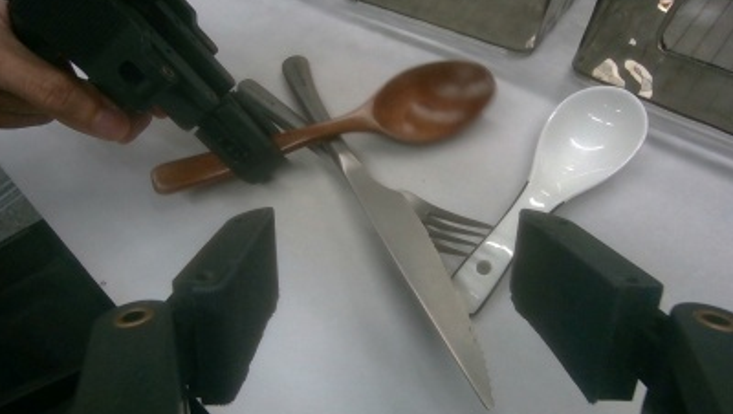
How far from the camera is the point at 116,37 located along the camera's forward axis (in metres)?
0.140

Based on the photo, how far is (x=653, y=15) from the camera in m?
0.188

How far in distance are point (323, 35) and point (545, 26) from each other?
145 mm

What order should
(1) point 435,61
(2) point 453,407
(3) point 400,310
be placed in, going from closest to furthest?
(2) point 453,407
(3) point 400,310
(1) point 435,61

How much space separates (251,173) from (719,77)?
8.89 inches

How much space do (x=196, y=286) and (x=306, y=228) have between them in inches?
5.17

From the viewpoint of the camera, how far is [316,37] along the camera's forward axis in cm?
28.1

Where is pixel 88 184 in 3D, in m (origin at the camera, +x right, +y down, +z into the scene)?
(-0.163, -0.013, 0.229)

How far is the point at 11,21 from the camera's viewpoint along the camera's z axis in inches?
5.87

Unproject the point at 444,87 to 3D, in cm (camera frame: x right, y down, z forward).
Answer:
(4.4, -6.8, 22.6)

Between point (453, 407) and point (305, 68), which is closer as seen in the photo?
point (453, 407)

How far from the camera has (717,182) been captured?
0.621 feet

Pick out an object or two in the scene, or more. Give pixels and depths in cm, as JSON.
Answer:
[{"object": "steel table knife", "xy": [402, 235], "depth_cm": 17.0}, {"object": "white ceramic soup spoon", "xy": [565, 160], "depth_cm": 19.5}]

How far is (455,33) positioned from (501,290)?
0.587 ft

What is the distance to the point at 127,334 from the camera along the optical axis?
0.200 feet

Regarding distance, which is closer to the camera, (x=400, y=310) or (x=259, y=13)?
(x=400, y=310)

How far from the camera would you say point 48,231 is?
215 millimetres

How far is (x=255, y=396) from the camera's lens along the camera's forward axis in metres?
0.159
